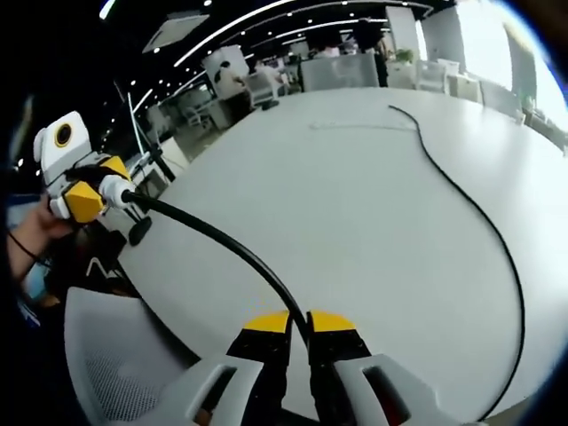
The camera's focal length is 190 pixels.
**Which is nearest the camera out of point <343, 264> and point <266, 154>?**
Should be point <343, 264>.

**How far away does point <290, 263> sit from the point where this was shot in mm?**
Depth: 231 mm.

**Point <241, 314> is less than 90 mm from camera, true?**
Nope.

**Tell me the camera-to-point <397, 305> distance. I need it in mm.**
Approximately 158 mm.

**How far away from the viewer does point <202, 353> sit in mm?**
Depth: 171 mm.

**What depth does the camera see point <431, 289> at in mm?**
153 mm, roughly.

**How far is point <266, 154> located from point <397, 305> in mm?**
About 428 mm, straight-line.

